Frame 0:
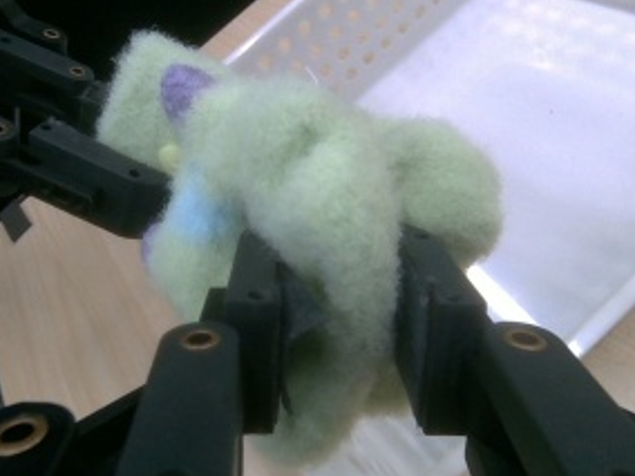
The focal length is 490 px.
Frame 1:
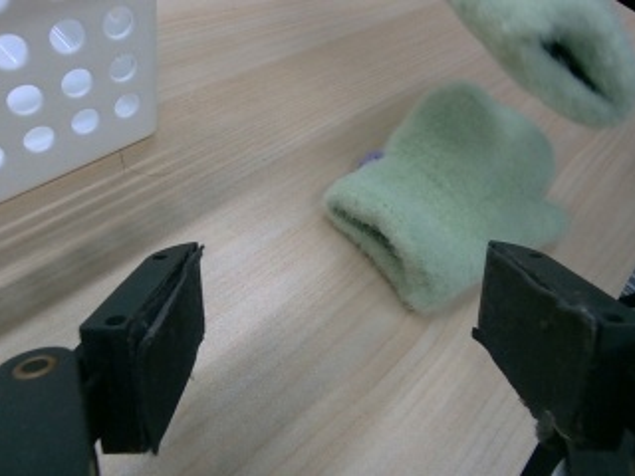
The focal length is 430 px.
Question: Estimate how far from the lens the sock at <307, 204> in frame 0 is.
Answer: 80 millimeters

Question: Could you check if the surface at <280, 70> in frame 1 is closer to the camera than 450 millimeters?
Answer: yep

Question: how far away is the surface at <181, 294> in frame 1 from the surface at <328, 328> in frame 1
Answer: 72 millimeters

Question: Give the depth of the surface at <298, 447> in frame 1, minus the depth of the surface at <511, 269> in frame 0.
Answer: -113 millimeters

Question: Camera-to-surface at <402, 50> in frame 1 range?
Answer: 256 millimeters

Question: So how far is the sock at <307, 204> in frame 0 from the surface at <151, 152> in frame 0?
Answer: 81 millimeters

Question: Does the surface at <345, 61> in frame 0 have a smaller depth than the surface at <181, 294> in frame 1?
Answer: nope

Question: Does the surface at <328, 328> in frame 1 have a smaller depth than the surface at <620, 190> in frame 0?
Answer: yep

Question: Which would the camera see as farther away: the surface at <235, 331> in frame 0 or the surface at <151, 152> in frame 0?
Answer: the surface at <151, 152> in frame 0

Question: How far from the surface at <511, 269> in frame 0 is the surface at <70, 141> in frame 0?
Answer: 194 millimeters

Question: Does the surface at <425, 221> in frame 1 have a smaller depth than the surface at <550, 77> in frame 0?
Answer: yep

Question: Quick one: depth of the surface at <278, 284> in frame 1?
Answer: 148 millimeters

